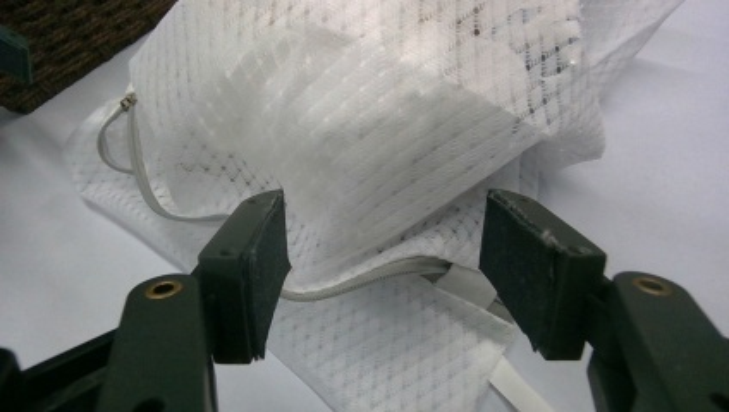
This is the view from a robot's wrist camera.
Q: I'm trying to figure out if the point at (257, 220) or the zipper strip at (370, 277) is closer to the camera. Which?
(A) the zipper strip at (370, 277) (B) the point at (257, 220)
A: (B) the point at (257, 220)
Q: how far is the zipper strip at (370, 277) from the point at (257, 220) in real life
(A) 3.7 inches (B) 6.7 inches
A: (A) 3.7 inches
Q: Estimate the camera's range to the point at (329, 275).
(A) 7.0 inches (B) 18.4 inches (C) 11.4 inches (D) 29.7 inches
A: (A) 7.0 inches
